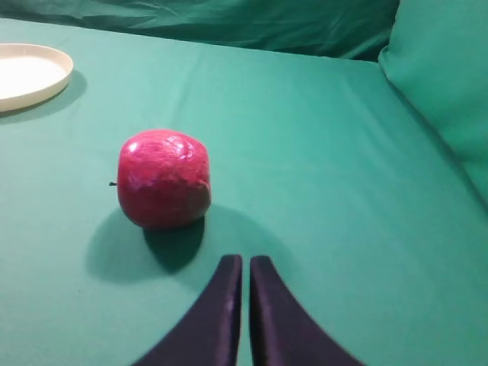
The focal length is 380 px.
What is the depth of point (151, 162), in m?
0.269
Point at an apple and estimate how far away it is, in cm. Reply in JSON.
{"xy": [164, 179], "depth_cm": 26.7}
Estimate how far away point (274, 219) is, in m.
0.334
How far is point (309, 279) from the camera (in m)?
0.287
